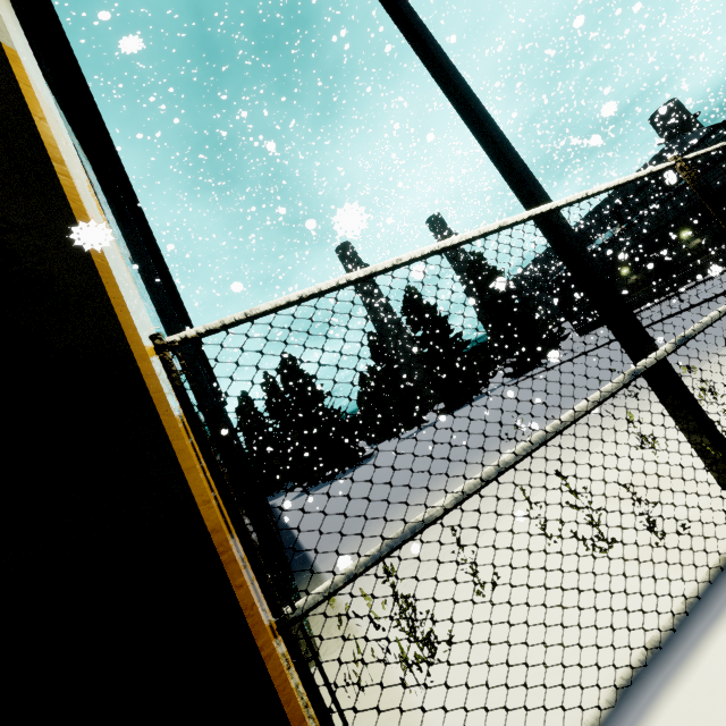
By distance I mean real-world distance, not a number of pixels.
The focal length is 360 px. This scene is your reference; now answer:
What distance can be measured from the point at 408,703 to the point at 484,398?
1190 inches

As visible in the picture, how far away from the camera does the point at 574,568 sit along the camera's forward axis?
10.9ft

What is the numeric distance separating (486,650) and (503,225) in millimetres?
3504

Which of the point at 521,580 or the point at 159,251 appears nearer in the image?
the point at 521,580

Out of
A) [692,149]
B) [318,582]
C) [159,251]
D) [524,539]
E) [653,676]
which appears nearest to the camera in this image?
[653,676]

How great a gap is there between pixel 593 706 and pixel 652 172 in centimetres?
473

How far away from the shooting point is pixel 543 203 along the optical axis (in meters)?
3.67

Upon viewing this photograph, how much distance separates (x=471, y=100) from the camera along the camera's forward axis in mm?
3930

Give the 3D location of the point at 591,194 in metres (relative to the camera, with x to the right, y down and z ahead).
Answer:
(2.21, -1.63, 3.51)

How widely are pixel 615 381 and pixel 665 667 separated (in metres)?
1.78

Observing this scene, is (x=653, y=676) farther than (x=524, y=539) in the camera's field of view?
No

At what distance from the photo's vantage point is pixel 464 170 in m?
10.6

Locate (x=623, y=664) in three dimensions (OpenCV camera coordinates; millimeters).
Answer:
(1594, 1844, 2223)

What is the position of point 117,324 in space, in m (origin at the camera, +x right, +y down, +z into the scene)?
(-1.20, -0.19, 1.77)

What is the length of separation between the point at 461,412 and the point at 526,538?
89.5 ft

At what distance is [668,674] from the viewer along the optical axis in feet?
6.63

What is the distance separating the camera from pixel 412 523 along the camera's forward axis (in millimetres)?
2084

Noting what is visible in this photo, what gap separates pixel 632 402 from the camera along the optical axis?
25.9 ft

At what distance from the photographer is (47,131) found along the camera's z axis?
6.72 ft

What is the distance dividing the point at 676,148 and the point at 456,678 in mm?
75961

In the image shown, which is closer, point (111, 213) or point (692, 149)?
point (111, 213)

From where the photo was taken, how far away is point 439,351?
37750 mm

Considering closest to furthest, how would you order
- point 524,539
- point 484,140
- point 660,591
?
1. point 660,591
2. point 484,140
3. point 524,539
